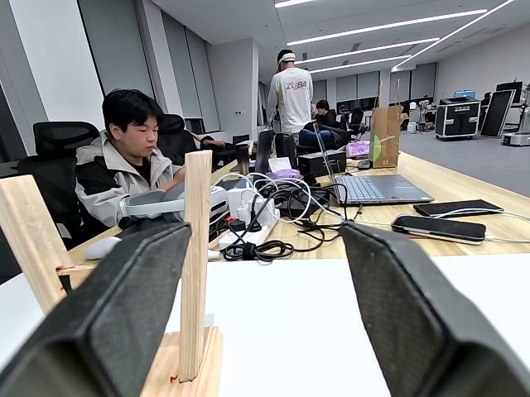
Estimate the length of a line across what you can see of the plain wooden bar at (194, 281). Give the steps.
Actual span ≈ 21.7 cm
Edges: (191, 380), (198, 151)
Span in pixels = √((198 − 191)² + (380 − 151)²) = 229 px
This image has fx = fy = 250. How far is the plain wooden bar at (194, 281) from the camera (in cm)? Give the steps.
Distance from the camera = focal length × actual span / span in pixels = 250 × 21.7 / 229 = 23.7 cm
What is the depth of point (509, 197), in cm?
65.3
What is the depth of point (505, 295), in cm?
32.8
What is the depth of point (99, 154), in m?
0.95
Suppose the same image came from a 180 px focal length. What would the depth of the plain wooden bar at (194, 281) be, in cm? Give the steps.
Distance from the camera = focal length × actual span / span in pixels = 180 × 21.7 / 229 = 17.1 cm
